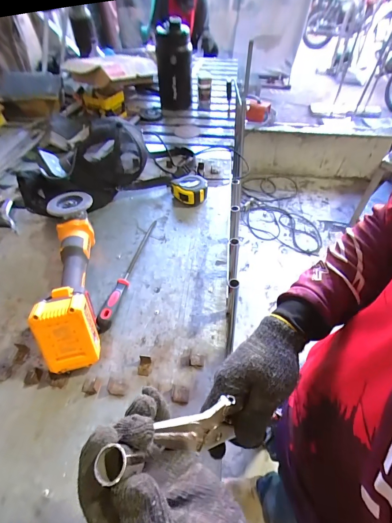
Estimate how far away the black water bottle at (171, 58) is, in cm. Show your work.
Opposite edges: (173, 16), (173, 110)
Actual size ≈ 36.9 cm
Size in pixels = 110 - 16 = 94 px
Focal length ≈ 290 px
Depth = focal length × actual size / size in pixels = 290 × 36.9 / 94 = 113.8 cm
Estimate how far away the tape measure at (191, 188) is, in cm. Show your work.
Opposite edges: (170, 190), (207, 190)
Actual size ≈ 9.6 cm
Size in pixels = 207 - 170 = 37 px
Depth = focal length × actual size / size in pixels = 290 × 9.6 / 37 = 75.2 cm
